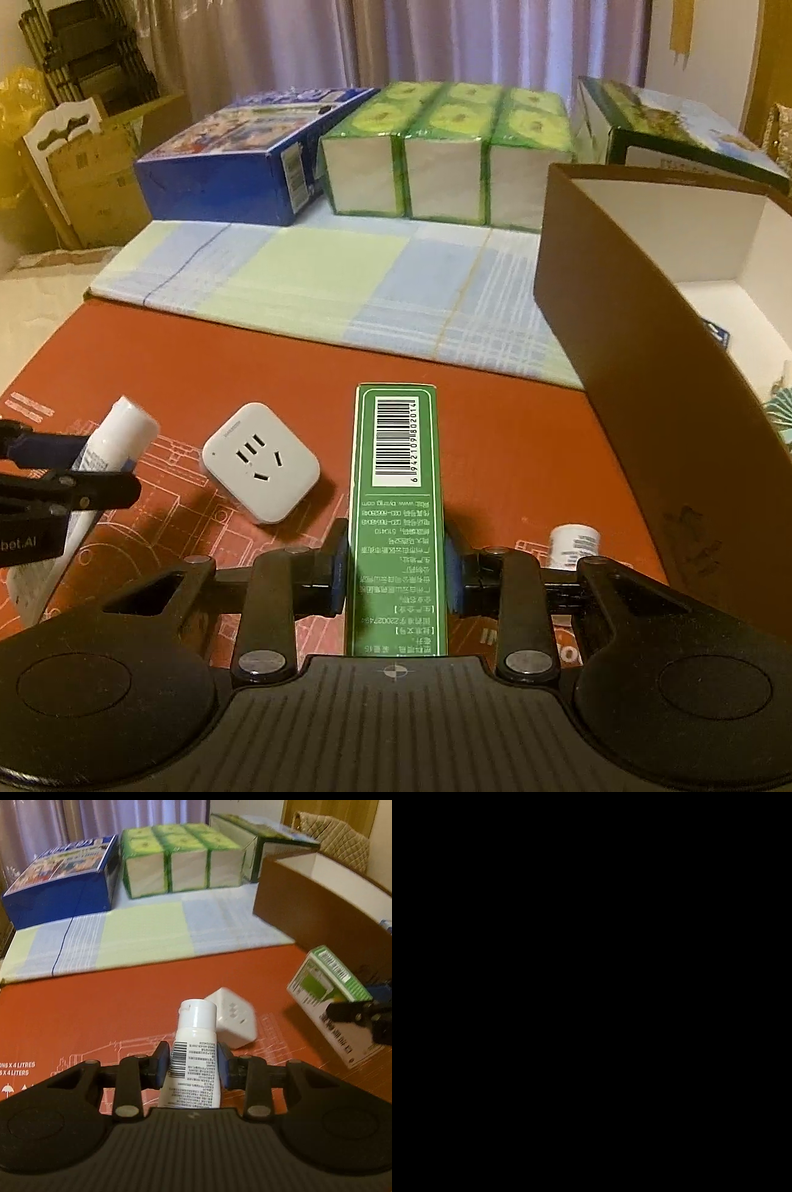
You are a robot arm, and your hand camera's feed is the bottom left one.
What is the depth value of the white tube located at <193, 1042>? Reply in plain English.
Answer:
Seen from the camera, the white tube located at <193, 1042> lies at a depth of 0.139 m.
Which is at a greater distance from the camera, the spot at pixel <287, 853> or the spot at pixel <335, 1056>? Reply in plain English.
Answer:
Between the spot at pixel <287, 853> and the spot at pixel <335, 1056>, the greater distance from the camera belongs to the spot at pixel <287, 853>.
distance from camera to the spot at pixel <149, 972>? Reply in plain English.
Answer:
The spot at pixel <149, 972> is at a depth of 0.304 m.
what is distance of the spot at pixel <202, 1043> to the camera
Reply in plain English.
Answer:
The distance from the camera to the spot at pixel <202, 1043> is 0.139 m.
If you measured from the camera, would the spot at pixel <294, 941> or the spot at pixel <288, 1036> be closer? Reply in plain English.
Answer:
Comparing the spot at pixel <294, 941> and the spot at pixel <288, 1036>, the smaller distance from the camera belongs to the spot at pixel <288, 1036>.
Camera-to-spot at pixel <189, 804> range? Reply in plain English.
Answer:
The spot at pixel <189, 804> lies at roughly 1.013 m from the camera.
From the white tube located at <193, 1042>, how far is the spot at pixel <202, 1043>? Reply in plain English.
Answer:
Taking depth into account, the white tube located at <193, 1042> and the spot at pixel <202, 1043> are 0.005 m apart.
